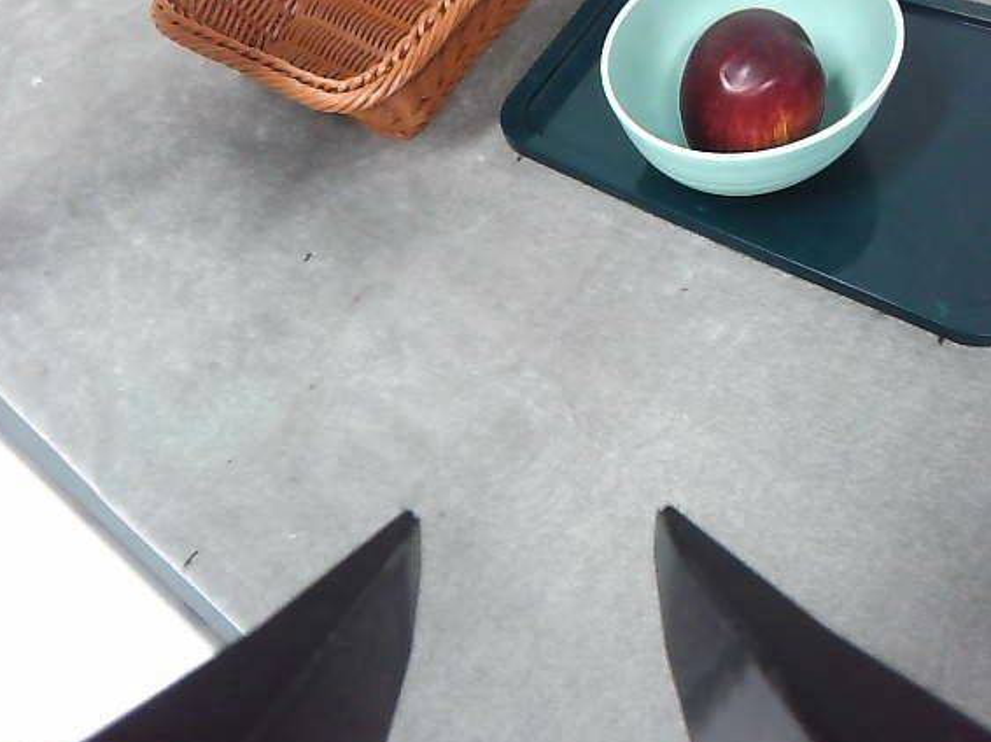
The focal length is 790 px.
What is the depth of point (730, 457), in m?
0.311
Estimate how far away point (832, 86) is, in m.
0.351
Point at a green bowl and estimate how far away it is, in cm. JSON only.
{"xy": [646, 109], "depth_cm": 36.3}
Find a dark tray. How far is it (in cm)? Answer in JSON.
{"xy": [941, 224], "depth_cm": 32.8}
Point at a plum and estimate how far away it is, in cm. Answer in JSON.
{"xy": [752, 81], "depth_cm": 31.7}
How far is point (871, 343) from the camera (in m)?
0.317
